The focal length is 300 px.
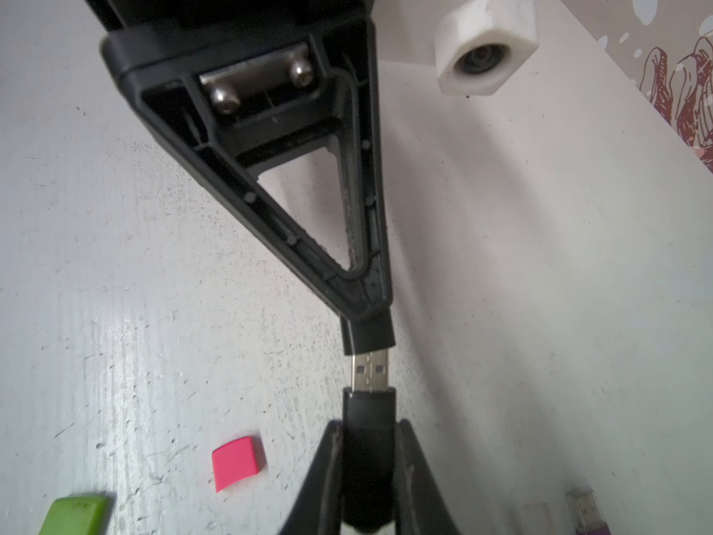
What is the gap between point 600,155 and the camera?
30.0 cm

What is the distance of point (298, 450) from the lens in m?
0.158

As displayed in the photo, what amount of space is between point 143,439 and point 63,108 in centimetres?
22.3

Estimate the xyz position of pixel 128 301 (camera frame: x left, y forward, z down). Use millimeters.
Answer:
(129, 175, 18)

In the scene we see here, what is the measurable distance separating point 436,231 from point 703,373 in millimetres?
223

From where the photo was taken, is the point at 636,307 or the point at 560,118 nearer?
the point at 636,307

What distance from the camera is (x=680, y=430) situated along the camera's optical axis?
19.4 centimetres

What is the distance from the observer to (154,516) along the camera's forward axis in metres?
0.140

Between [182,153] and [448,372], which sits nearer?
[182,153]

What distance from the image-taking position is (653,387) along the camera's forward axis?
0.204m

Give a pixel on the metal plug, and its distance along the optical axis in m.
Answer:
[371, 370], 0.095 m

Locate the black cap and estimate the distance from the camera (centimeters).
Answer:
(370, 336), 9.3 centimeters

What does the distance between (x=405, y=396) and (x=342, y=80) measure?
15.5cm

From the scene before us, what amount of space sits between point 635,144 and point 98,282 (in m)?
0.495

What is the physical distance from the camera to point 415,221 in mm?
228

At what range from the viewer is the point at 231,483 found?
142 millimetres

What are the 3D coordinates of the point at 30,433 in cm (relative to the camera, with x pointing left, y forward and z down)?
(15.1, 14.6, 7.2)

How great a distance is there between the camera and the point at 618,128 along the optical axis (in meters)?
0.325

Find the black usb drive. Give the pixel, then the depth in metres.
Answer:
(368, 446), 0.091 metres
